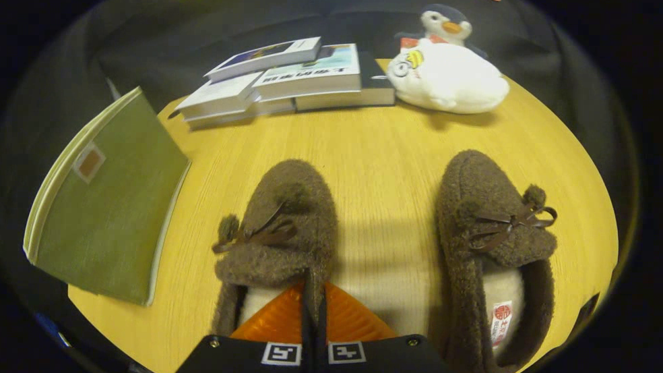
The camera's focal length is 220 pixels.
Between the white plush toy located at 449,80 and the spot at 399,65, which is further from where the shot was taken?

The spot at 399,65

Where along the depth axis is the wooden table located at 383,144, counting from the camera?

26.5 centimetres

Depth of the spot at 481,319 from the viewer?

8.3 centimetres

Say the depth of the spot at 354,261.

17.9 centimetres

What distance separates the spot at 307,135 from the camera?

30.2 centimetres

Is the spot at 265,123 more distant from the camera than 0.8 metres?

No

